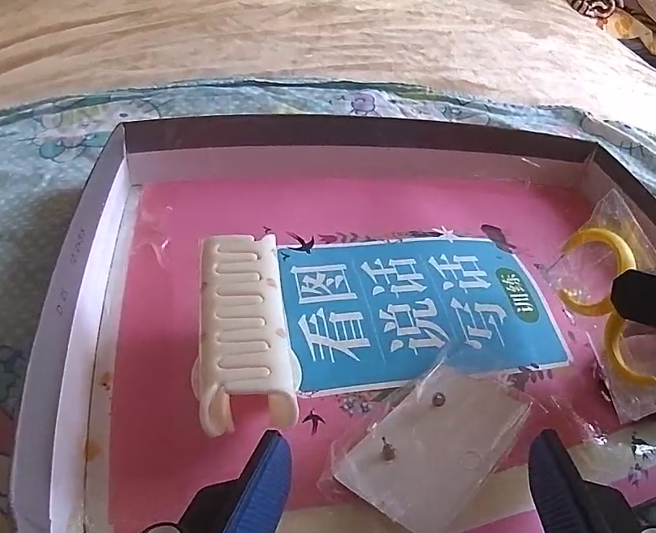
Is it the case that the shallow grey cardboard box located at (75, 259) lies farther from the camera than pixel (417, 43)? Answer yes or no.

no

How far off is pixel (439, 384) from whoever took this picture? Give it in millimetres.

171 millimetres

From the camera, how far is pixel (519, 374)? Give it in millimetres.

186 millimetres

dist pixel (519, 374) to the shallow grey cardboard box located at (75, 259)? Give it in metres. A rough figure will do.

0.18 metres

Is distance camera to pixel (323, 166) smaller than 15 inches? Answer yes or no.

yes

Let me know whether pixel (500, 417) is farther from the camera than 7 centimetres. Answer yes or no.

yes

